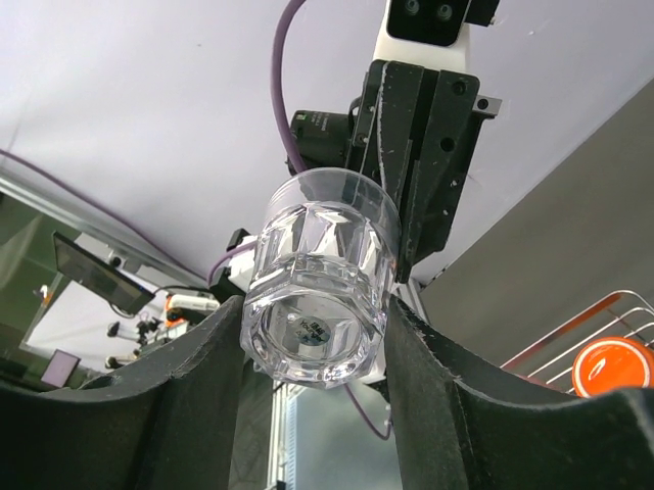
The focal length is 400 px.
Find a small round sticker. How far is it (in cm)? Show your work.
Pixel: (312, 331)
Endpoints: (294, 331), (329, 331)
Size in the image = 329 - 294 = 35 px
Actual size: about 1.1 cm
Distance from the camera = focal length * actual size / size in the image = 400 * 1.1 / 35 = 12.6 cm
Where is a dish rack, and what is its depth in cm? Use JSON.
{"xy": [623, 313], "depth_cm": 51.9}
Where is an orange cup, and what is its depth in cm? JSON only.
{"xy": [611, 362], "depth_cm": 40.1}
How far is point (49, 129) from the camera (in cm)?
74.7
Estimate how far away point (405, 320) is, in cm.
11.6
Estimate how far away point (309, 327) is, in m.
0.124
